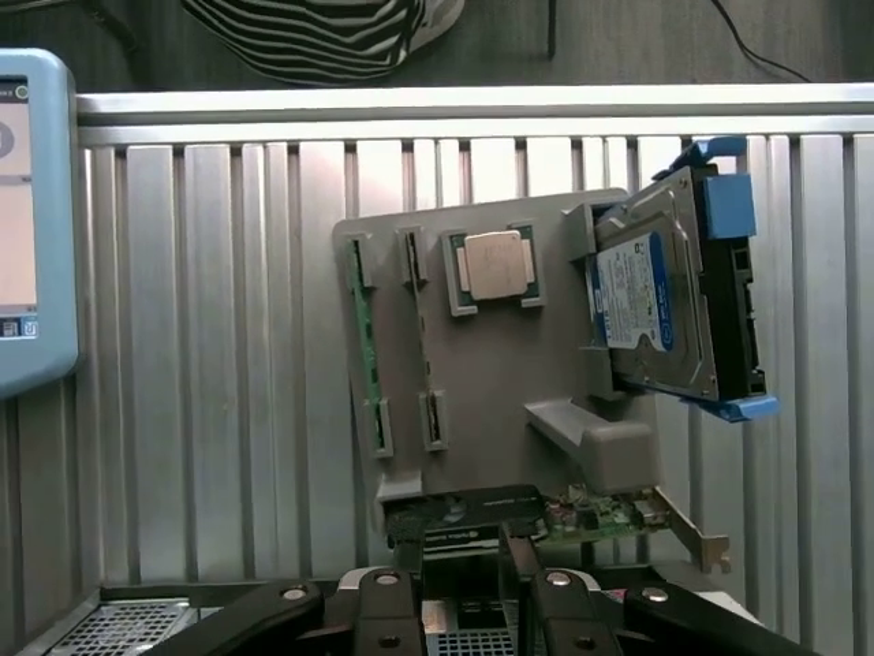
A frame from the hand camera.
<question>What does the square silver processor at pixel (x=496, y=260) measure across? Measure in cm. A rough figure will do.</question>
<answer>approx. 5 centimeters</answer>
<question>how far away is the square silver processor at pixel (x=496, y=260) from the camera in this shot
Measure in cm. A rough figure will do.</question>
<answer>approx. 36 centimeters</answer>
